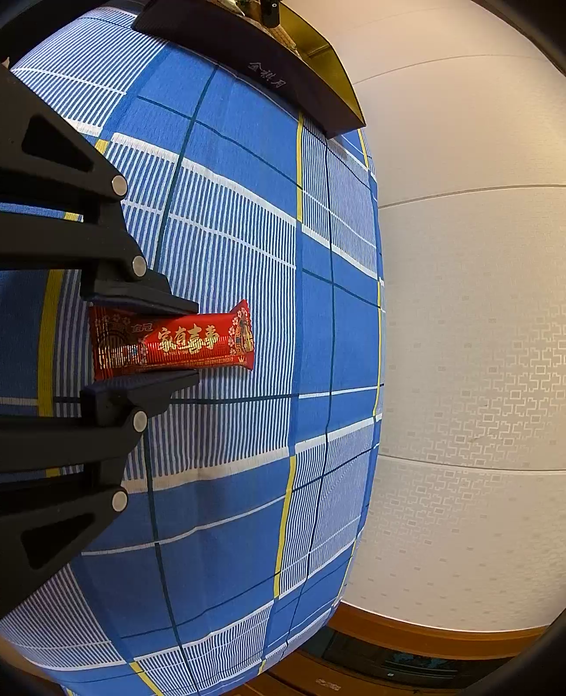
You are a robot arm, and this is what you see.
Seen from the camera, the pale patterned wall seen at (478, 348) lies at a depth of 257 millimeters.
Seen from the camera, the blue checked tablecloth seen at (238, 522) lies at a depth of 144 millimeters.
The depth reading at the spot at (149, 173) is 108 millimeters.
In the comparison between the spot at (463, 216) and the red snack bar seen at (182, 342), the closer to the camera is the red snack bar seen at (182, 342).
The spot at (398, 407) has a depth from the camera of 332 millimeters.
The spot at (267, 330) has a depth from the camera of 166 millimeters.
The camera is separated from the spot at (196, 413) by 128 millimeters.
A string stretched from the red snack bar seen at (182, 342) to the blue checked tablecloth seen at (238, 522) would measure 123 millimeters.
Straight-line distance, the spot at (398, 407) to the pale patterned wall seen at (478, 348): 140 millimeters.
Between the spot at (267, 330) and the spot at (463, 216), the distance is 343 millimeters.
